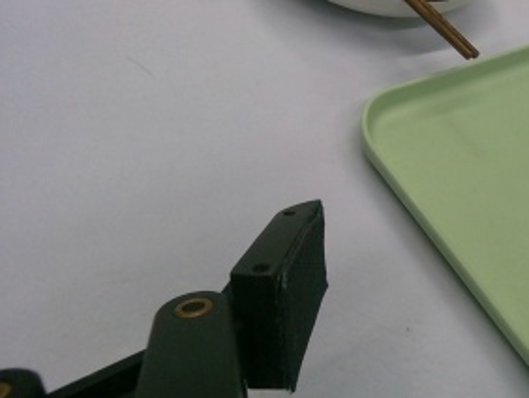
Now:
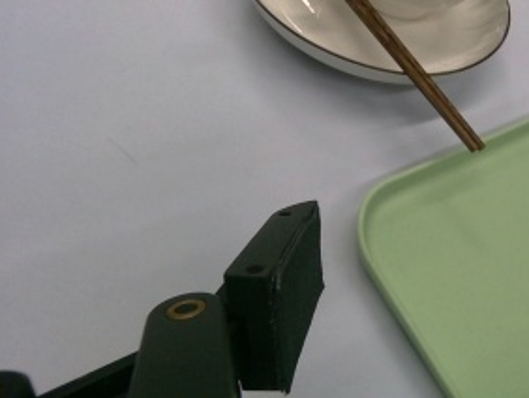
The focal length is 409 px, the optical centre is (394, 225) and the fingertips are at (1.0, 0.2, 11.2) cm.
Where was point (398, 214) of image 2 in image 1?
[401, 123]
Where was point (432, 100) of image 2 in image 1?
[426, 17]
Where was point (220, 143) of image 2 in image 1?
[229, 63]
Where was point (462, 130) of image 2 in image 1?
[456, 40]
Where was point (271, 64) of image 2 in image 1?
[275, 4]
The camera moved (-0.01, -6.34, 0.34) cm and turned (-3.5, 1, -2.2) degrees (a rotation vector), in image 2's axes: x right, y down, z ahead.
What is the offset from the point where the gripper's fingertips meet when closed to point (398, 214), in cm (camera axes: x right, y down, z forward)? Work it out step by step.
Same point in image 1: (401, 123)
Lens distortion: small
Without the rotation = (401, 123) rotated by (3.5, -1, 2.2) degrees = (398, 96)
Disparity in y = 96 − 214 = -118 px
Pixels from centre = 96 − 225 = -129 px
Depth = (focal length × move down − pixels from centre × move ahead) / disparity = (409 × (-6.34) − (-129) × 0.34) / (-118) = (-2593.06 − (-43.86)) / (-118) = -2549.2 / (-118) = 21.6 cm
Right of the camera = (x − centre x) × depth / focal length = (398 − 394) × 21.6 / 409 = 0.2 cm
Down from the camera = (y − centre y) × depth / focal length = (214 − 225) × 21.6 / 409 = -0.6 cm
Offset = (right, down, depth) − fingertips = (0.2, -0.6, 21.6) − (1.0, 0.2, 11.2) = (-0.8, -0.8, 10.4) cm
Would closing now pinch that exact spot? no
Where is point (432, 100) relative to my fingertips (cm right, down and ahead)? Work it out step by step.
Same point in image 1: (426, 17)
Lens distortion: small
Without the rotation = (426, 17) rotated by (3.5, -1, 2.2) degrees = (428, -14)
Disparity in y = -14 − 100 = -114 px
Pixels from centre = -14 − 225 = -239 px
Depth = (focal length × move down − pixels from centre × move ahead) / disparity = (409 × (-6.34) − (-239) × 0.34) / (-114) = (-2593.06 − (-81.26)) / (-114) = -2511.8 / (-114) = 22.0 cm
Right of the camera = (x − centre x) × depth / focal length = (432 − 394) × 22.0 / 409 = 2.0 cm
Down from the camera = (y − centre y) × depth / focal length = (100 − 225) × 22.0 / 409 = -6.7 cm
Offset = (right, down, depth) − fingertips = (2.0, -6.7, 22.0) − (1.0, 0.2, 11.2) = (1.0, -6.9, 10.8) cm
Would closing now pinch that exact spot? no
